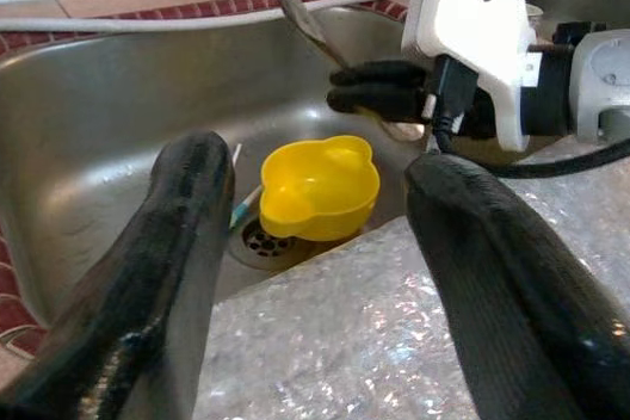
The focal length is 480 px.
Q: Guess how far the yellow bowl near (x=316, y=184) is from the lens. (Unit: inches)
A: 17.7 inches
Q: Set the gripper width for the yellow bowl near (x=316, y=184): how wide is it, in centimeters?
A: 10.5 centimeters
